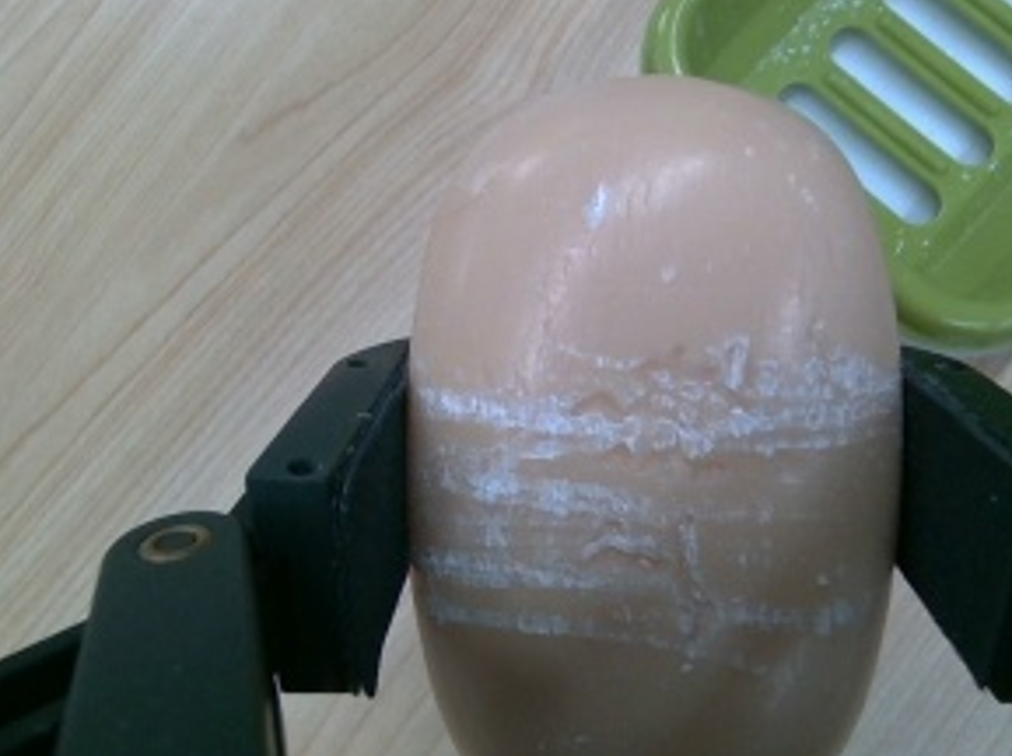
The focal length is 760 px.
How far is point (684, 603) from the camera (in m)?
0.070
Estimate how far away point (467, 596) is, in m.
0.073
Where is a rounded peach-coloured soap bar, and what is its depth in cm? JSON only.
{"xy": [656, 418], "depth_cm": 6.9}
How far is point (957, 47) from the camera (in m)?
0.165
